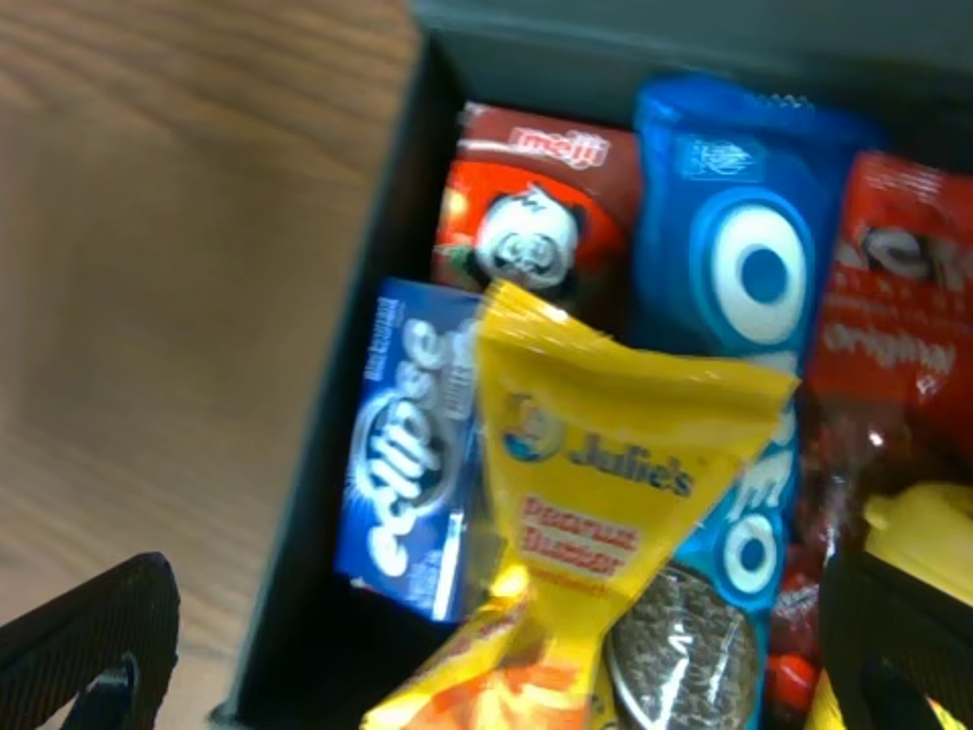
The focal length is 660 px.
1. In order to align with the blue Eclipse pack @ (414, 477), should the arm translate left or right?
Left!
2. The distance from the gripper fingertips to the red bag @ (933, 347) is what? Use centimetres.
That's about 13 centimetres.
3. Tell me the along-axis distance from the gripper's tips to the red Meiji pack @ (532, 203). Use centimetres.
Approximately 10 centimetres.
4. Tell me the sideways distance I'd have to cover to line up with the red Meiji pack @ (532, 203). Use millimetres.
From here, 11 millimetres right.
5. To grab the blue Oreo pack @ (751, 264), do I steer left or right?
right
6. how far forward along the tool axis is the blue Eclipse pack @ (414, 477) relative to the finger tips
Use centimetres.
6 centimetres ahead.
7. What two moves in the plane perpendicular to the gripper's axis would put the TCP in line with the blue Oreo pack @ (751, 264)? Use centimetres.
Move the gripper 6 centimetres right and 3 centimetres up.
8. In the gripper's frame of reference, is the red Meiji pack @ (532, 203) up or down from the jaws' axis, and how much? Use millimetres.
The TCP, moving up or down in gripper coordinates to center on the red Meiji pack @ (532, 203), needs to go 38 millimetres up.
